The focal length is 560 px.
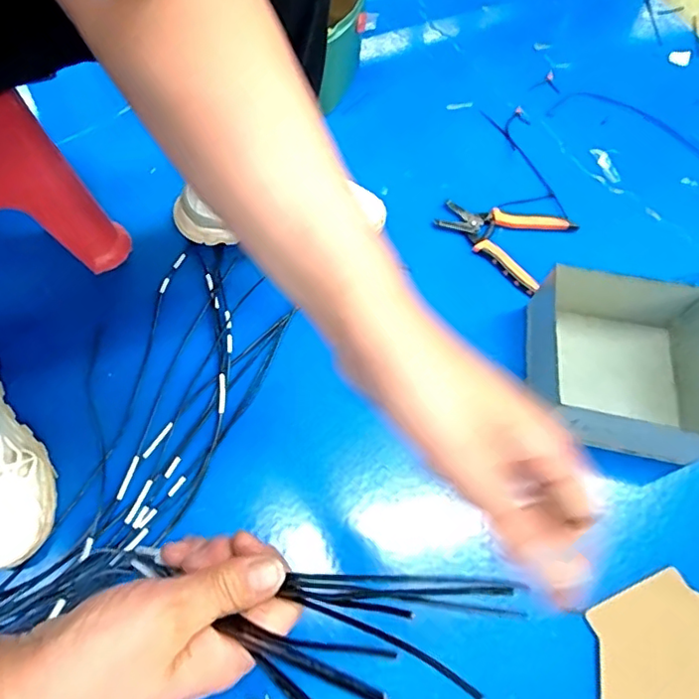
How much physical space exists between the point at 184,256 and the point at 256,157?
44.4 centimetres

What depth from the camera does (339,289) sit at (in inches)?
10.00

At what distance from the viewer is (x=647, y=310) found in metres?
0.64

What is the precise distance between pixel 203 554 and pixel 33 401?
37.8 cm

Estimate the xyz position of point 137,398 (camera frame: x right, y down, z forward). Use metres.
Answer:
(-0.234, 0.053, 0.601)

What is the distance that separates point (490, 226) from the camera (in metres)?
0.71

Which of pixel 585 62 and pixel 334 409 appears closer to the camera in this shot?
pixel 334 409

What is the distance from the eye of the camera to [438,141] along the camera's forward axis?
0.81 metres

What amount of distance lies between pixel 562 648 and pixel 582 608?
0.04m

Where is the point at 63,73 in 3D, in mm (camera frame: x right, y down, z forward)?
(-431, -412, 745)

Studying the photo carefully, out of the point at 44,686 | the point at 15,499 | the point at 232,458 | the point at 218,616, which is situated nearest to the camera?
the point at 44,686

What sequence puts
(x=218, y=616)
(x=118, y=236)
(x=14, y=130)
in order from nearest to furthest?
(x=218, y=616), (x=14, y=130), (x=118, y=236)

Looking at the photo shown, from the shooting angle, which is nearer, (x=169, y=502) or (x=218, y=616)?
(x=218, y=616)

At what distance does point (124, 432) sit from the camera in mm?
581

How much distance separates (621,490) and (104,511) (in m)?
0.49

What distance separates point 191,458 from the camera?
572 millimetres

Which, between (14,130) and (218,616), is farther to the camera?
(14,130)

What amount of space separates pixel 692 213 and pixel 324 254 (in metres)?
0.67

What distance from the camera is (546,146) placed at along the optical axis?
2.563 feet

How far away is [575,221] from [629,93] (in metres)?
0.25

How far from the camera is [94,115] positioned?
77.0cm

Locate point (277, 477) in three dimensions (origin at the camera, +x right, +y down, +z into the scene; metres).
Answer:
(-0.077, 0.126, 0.587)

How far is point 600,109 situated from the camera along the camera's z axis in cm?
80.2
